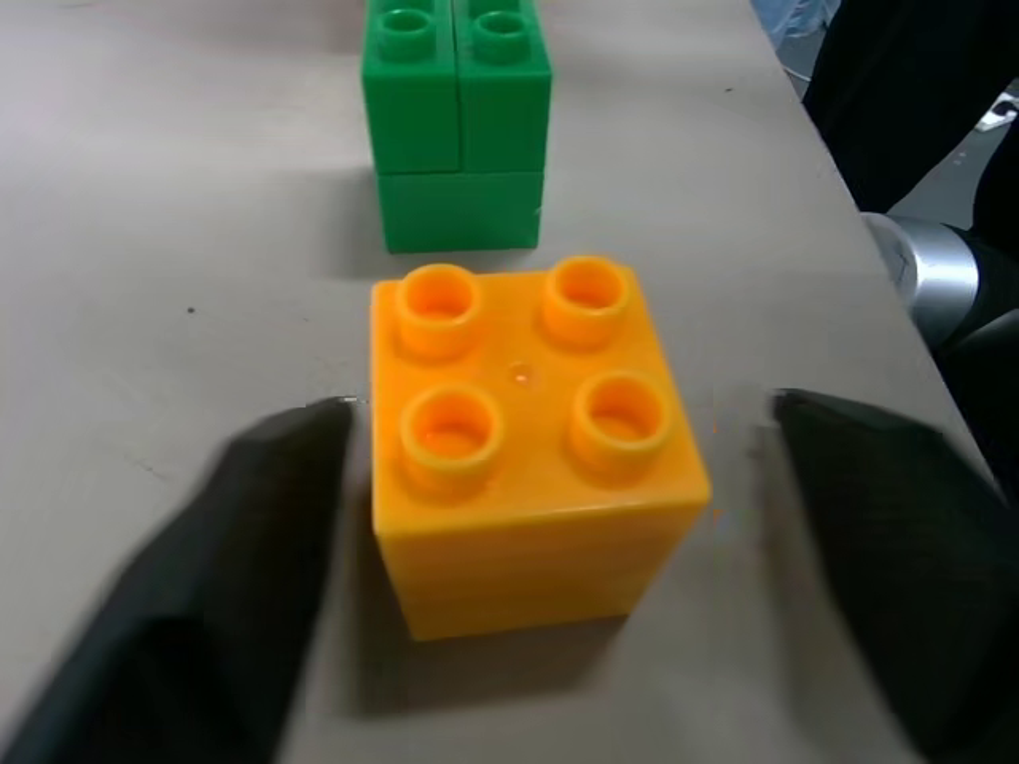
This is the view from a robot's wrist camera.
Width across the orange-yellow cube at (526, 438), please.
1. 0.7 inches
2. 1.3 inches
Answer: 2
how far away is the orange-yellow cube at (526, 438) from the camera in this shot
1. 2.6 inches
2. 1.6 inches
Answer: 1
Give me the range from the camera to the green cube at (451, 121).
1. 4.1 inches
2. 7.7 inches
Answer: 1
